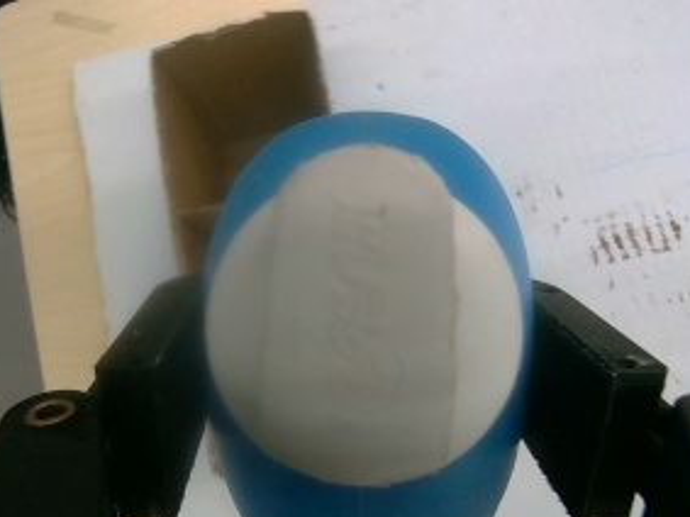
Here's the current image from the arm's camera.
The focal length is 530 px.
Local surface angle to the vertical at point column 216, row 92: 1 deg
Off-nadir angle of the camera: 8 deg
